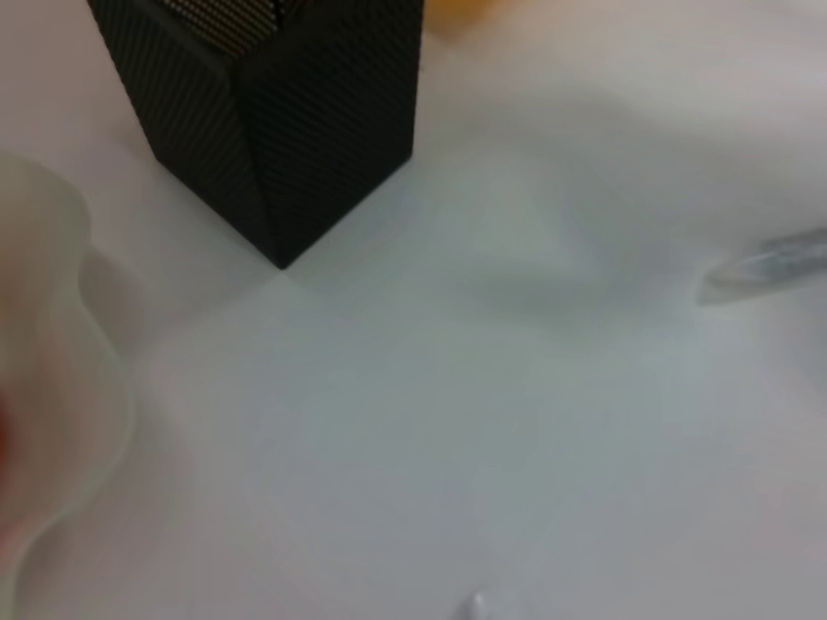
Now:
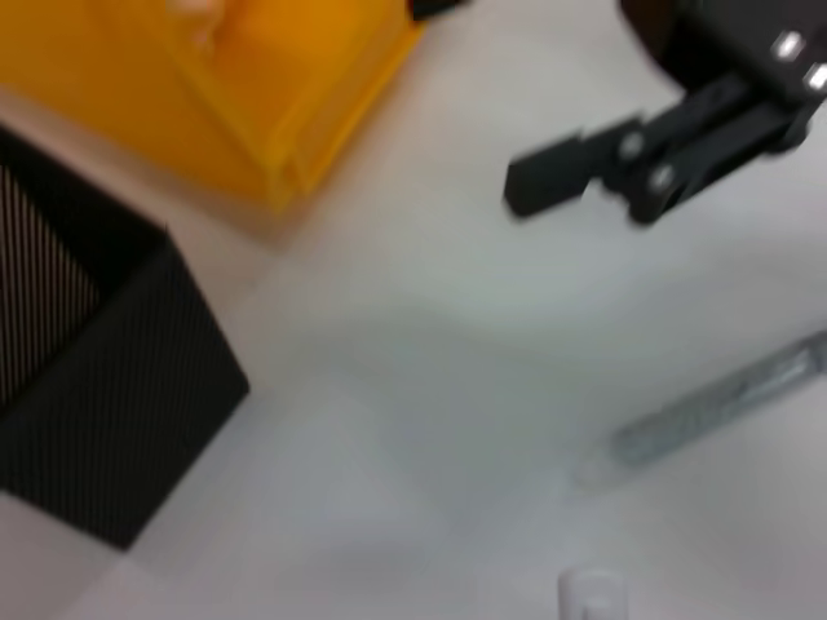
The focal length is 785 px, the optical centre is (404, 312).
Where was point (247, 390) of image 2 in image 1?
[410, 156]
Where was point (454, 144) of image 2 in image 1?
out of view
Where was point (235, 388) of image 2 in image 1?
[406, 146]
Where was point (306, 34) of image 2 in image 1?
out of view
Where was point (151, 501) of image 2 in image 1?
[318, 228]
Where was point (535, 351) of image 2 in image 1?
[685, 170]
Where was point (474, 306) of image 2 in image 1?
[632, 121]
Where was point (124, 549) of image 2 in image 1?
[286, 268]
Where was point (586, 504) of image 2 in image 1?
[716, 307]
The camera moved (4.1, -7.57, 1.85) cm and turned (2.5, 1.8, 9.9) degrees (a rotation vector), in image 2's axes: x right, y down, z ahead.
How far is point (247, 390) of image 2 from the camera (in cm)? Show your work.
Same point in image 1: (410, 156)
Lens distortion: small
Without the rotation = (410, 156) rotated by (-2.5, -1.8, -9.9) degrees = (362, 194)
Parallax in y = 194 - 390 = -196 px
Pixels from centre = 194 - 312 = -118 px
Depth = (focal length * move down - pixels from centre * move ahead) / parallax = (785 * (-7.57) - (-118) * 1.85) / (-196) = (-5942.45 - (-218.3)) / (-196) = -5724.15 / (-196) = 29.2 cm
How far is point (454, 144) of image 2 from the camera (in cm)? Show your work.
Same point in image 1: out of view, so can't triangulate
Depth ~ 34.3 cm
